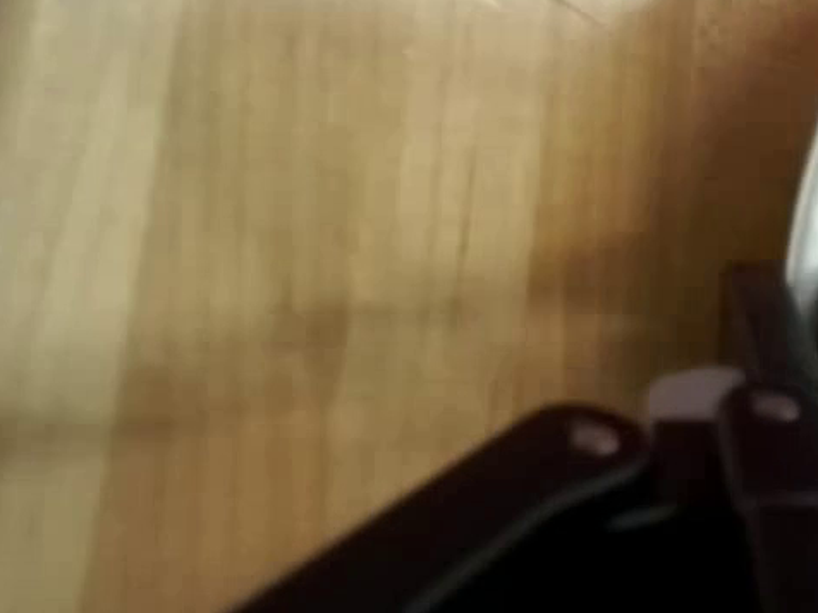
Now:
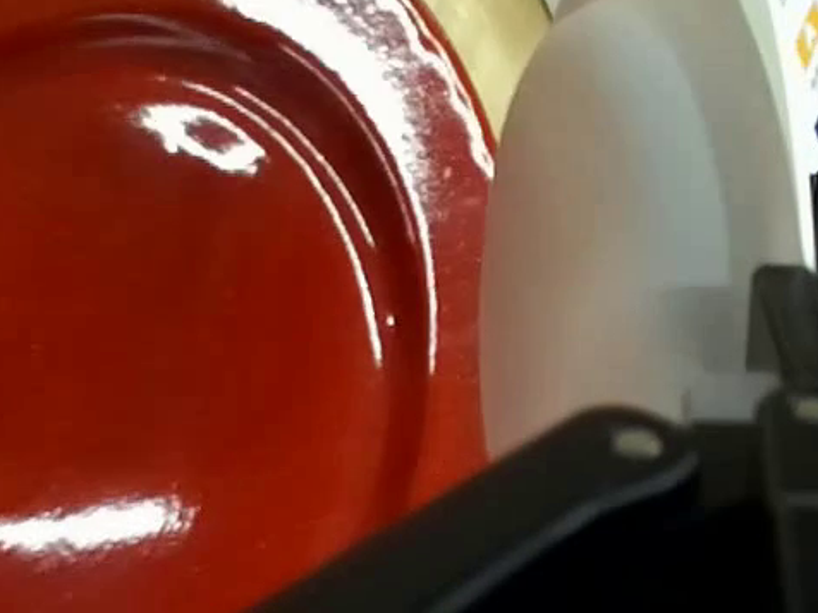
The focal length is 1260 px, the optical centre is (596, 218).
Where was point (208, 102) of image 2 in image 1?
out of view
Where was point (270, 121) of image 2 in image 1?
out of view
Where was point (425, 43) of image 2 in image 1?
out of view
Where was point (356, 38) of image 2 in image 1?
out of view
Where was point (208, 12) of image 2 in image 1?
out of view
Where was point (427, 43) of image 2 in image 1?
out of view
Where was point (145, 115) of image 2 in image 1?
out of view
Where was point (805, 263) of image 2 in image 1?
moved
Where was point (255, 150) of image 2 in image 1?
out of view
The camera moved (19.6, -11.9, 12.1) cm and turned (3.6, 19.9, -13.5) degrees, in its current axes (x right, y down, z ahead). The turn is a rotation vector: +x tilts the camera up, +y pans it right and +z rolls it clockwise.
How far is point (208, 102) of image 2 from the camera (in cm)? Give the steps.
Same point in image 1: out of view, so can't triangulate
Estimated depth ≈ 30.0 cm
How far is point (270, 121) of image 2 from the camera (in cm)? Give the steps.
Same point in image 1: out of view, so can't triangulate
Estimated depth ≈ 31.5 cm
